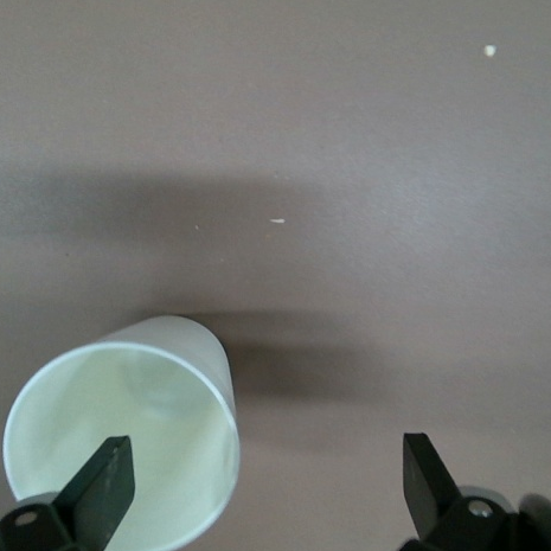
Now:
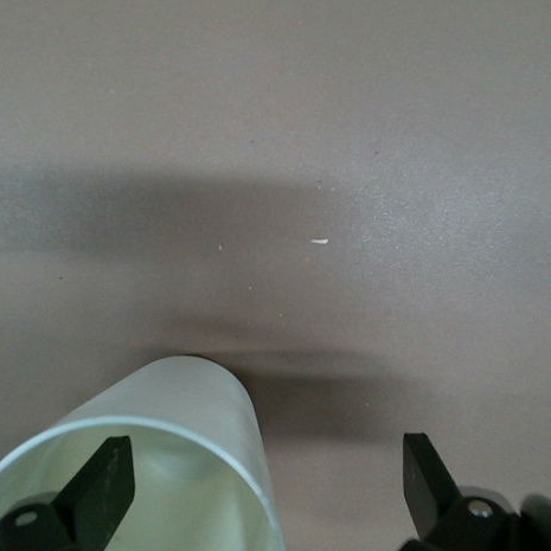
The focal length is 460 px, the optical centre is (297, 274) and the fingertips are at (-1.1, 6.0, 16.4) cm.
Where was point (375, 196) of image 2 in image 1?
[321, 183]
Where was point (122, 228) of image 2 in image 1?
[117, 213]
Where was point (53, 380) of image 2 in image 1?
[62, 338]
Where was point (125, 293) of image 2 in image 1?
[119, 265]
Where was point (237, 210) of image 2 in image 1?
[210, 196]
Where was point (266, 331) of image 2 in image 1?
[236, 295]
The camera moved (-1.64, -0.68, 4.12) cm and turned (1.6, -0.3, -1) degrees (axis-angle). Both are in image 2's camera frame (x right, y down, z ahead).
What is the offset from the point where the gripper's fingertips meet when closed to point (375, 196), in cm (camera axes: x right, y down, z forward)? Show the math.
Match in image 1: (321, 183)
Lens distortion: small
Without the rotation = (321, 183) rotated by (-1.6, 0.3, 1) degrees = (325, 197)
Disparity in x = 325 - 375 = -50 px
Pixels from centre = 325 - 297 = 28 px
Depth = (focal length × move right - pixels from centre × move ahead) / disparity = (460 × (-1.64) - 28 × 4.12) / (-50) = (-754.4 - 115.36) / (-50) = -869.76 / (-50) = 17.4 cm
Right of the camera = (x - centre x) × depth / focal length = (375 - 297) × 17.4 / 460 = 3.0 cm
Down from the camera = (y - centre y) × depth / focal length = (196 - 274) × 17.4 / 460 = -3.0 cm
Offset = (right, down, depth) - fingertips = (3.0, -3.0, 17.4) - (-1.1, 6.0, 16.4) = (4.1, -9.0, 1.0) cm
Is that point where the fingertips would close? no
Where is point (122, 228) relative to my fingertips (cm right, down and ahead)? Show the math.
Match in image 1: (117, 213)
Lens distortion: small
Without the rotation = (117, 213) rotated by (-1.6, 0.3, 1) degrees = (121, 223)
Disparity in y = 223 - 228 = -5 px, too small to triangulate
Estimated depth ≈ 17.8 cm
Right of the camera = (x - centre x) × depth / focal length = (122 - 297) × 17.8 / 460 = -6.8 cm
Down from the camera = (y - centre y) × depth / focal length = (228 - 274) × 17.8 / 460 = -1.8 cm
Offset = (right, down, depth) - fingertips = (-6.8, -1.8, 17.8) - (-1.1, 6.0, 16.4) = (-5.7, -7.8, 1.4) cm
Is that point where the fingertips would close? no
